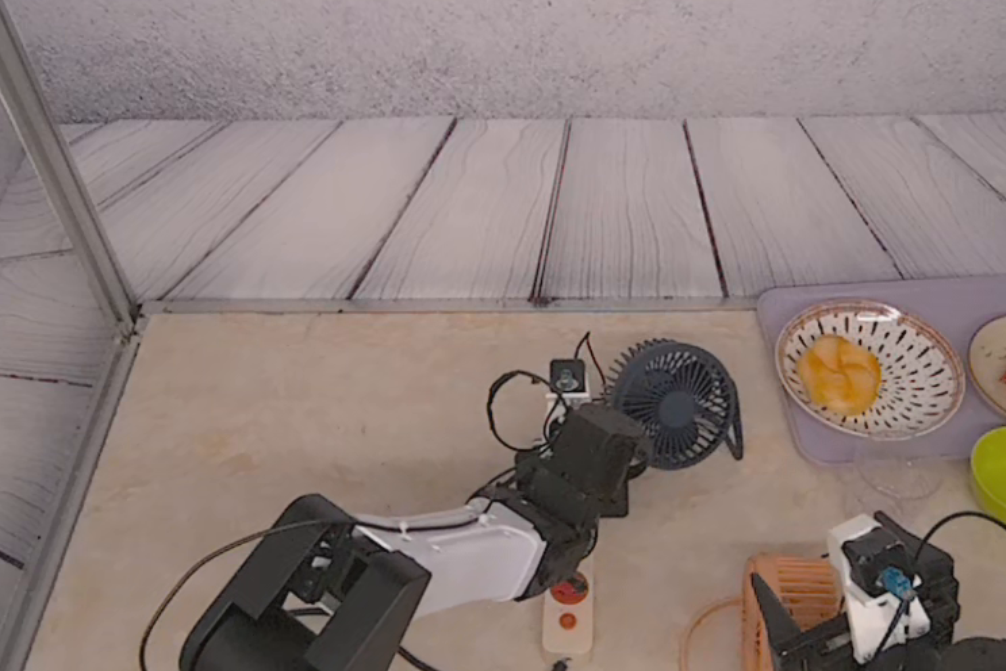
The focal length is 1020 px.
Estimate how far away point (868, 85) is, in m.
1.04
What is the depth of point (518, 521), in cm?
74.3
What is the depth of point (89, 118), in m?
1.08
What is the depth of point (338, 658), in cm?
53.3
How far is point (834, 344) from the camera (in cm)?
114.3
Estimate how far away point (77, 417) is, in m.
1.18
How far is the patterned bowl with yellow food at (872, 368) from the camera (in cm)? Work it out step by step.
Edge pixels: (778, 347), (965, 390)
Actual size ≈ 20.4 cm
Size in pixels = √((965 − 778)² + (390 − 347)²) = 192 px
Depth = focal length × actual size ÷ size in pixels = 1020 × 20.4 ÷ 192 = 108.4 cm
